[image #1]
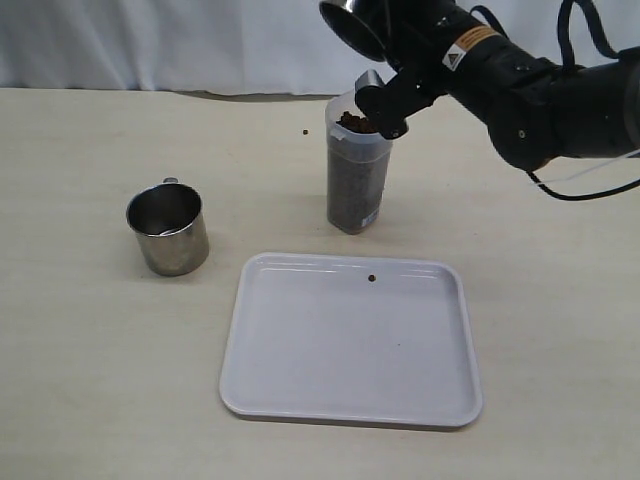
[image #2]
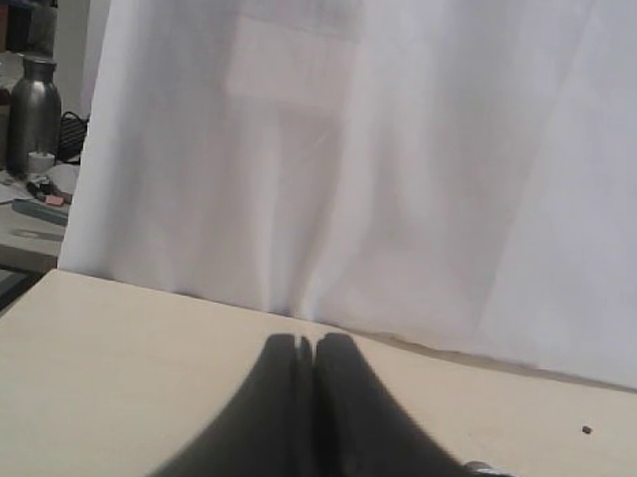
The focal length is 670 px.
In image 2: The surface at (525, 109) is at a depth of 66.7 cm.
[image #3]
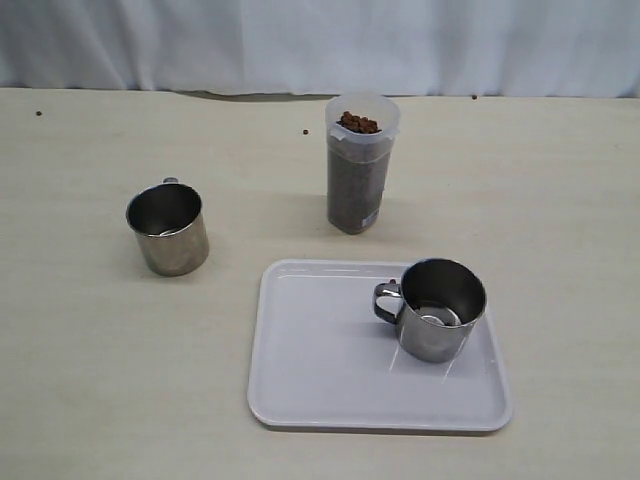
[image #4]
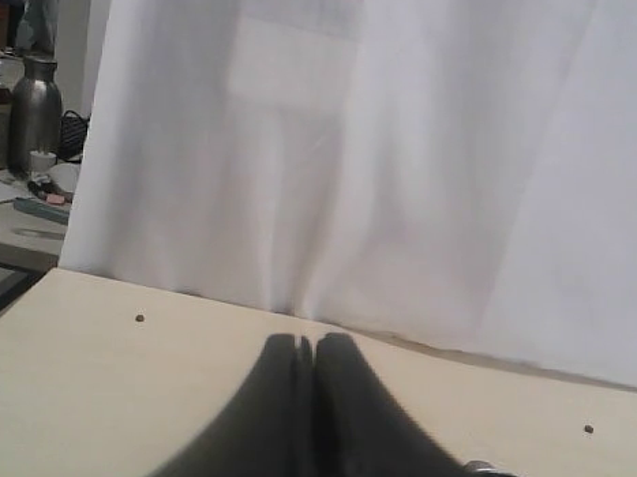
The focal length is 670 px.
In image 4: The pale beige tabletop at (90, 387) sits 54.0 cm from the camera.
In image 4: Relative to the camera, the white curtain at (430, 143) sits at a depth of 67.7 cm.
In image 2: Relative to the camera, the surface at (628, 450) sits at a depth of 62.2 cm.
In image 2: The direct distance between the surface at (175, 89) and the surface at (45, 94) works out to 51.0 cm.
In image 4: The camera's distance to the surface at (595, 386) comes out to 73.1 cm.
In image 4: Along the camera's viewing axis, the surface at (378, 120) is 66.5 cm out.
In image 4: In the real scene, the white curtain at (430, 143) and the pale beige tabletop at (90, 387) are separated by 39.0 cm, point to point.
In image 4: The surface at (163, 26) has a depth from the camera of 64.3 cm.
